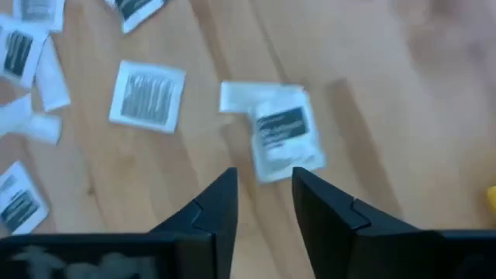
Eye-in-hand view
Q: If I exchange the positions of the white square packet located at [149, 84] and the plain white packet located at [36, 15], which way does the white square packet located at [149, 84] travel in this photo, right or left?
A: Left
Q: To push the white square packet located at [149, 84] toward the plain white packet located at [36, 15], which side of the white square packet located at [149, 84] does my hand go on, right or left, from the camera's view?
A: Right
